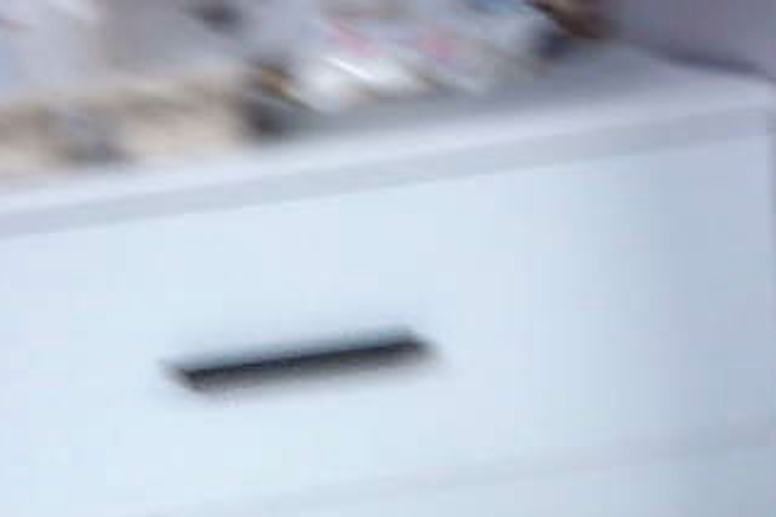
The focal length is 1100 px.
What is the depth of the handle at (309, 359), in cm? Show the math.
True size ~ 15.1 cm
Opposite edges: (174, 378), (427, 343)
Apparent size = sqrt((427 - 174)**2 + (378 - 343)**2) = 255 px
Distance = focal length * true size / apparent size = 1100 * 15.1 / 255 = 65.1 cm
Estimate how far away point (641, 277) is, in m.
0.652
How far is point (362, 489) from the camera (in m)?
0.684
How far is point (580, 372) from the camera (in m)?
0.667
